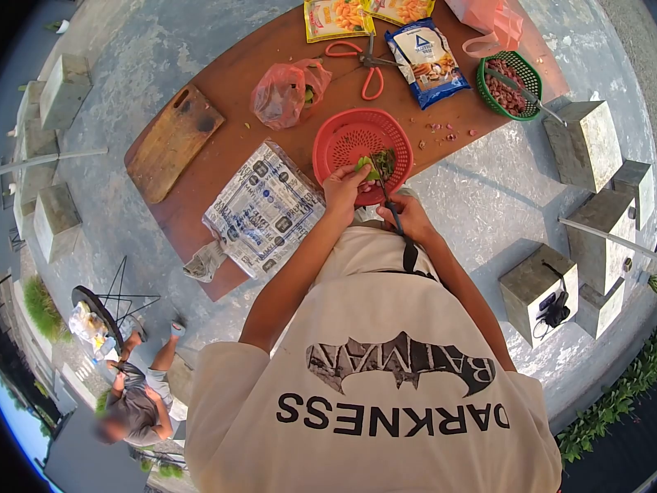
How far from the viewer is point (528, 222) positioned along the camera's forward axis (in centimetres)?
137.6

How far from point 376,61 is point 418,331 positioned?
2.040ft

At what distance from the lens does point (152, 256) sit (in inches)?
61.37

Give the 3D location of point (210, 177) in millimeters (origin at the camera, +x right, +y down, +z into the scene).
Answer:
(-340, -191, 643)

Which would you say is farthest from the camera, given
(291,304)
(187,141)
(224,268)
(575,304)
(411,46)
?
(575,304)

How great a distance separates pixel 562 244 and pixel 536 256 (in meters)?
0.454

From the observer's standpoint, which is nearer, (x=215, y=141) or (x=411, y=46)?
(x=411, y=46)

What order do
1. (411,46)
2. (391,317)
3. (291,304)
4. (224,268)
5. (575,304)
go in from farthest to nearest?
(575,304), (224,268), (411,46), (291,304), (391,317)

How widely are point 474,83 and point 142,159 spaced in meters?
1.004

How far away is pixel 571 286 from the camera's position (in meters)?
1.096

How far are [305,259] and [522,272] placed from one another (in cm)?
170.4

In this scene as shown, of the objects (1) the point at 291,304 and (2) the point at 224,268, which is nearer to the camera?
(1) the point at 291,304

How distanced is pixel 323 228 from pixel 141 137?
0.695 meters

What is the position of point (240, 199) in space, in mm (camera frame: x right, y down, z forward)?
(-244, -129, 658)

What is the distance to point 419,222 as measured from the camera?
0.468 metres

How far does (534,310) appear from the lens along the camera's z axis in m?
1.183

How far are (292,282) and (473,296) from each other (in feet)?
1.059

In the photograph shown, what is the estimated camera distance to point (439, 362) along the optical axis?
241mm

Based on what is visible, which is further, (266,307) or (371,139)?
(371,139)

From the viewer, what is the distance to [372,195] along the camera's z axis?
2.050 ft

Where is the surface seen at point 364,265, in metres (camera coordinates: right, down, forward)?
(0.059, 0.030, 0.405)

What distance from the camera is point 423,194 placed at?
137.1 centimetres

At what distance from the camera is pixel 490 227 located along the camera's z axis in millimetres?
1415
